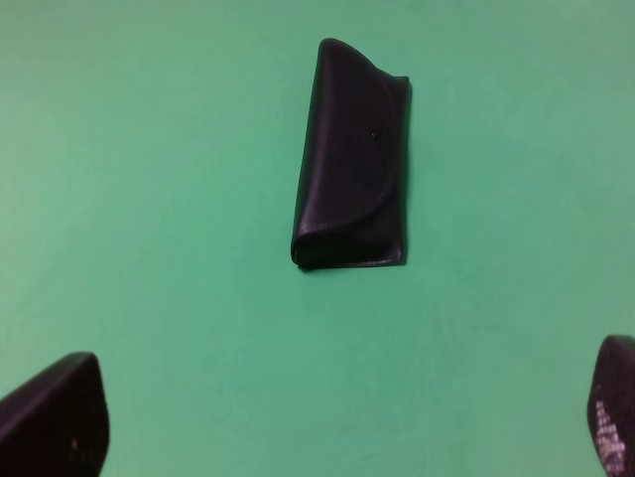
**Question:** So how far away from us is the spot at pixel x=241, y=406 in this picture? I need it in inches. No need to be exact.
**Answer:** 14

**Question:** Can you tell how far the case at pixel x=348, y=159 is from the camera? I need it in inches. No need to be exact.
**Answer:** 15

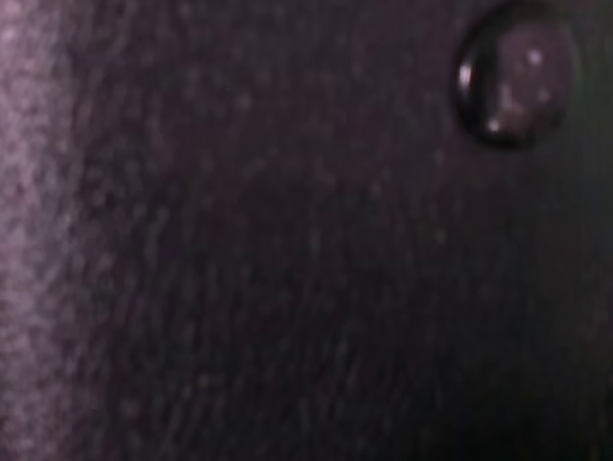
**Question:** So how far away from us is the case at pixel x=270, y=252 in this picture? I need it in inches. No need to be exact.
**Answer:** 3

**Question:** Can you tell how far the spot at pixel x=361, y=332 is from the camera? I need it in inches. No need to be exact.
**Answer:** 3

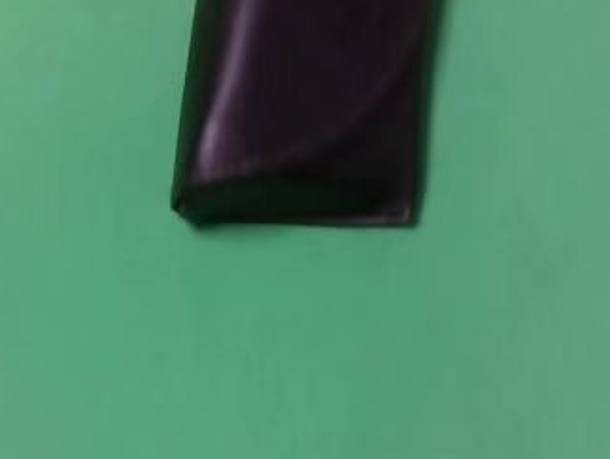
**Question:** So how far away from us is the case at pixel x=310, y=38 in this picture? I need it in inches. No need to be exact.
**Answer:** 12

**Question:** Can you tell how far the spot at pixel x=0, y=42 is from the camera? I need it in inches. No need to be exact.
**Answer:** 14

